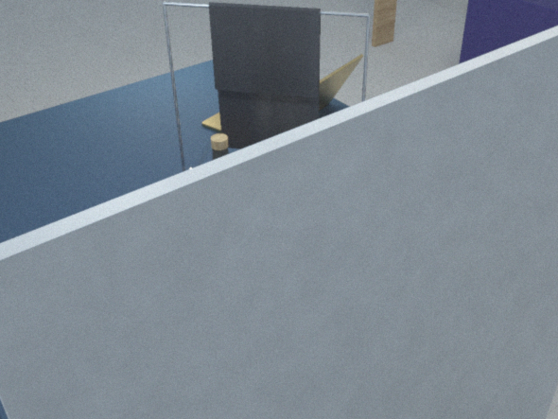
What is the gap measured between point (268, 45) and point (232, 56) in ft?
0.27

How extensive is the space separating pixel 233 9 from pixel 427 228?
0.65 metres

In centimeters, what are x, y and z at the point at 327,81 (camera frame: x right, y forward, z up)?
(12.6, 167.2, 33.1)

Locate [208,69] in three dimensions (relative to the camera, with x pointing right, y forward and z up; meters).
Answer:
(-0.230, 2.124, 0.458)

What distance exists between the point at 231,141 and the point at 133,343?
892 millimetres

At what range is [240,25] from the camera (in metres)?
1.28

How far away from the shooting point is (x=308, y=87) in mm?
1331

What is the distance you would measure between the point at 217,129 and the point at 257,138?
0.36 metres

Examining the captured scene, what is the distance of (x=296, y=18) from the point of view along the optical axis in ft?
4.12

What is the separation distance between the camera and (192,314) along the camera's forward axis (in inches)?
25.97

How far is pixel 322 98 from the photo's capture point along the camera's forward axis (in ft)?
5.88

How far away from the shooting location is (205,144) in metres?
1.74

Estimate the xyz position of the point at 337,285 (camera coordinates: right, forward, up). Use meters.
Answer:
(0.072, 0.800, -0.093)

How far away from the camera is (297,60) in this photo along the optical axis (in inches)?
51.31

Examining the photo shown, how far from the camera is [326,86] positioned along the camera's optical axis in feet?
5.60

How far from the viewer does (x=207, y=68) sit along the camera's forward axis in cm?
213.1

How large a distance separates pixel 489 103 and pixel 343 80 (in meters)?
1.02
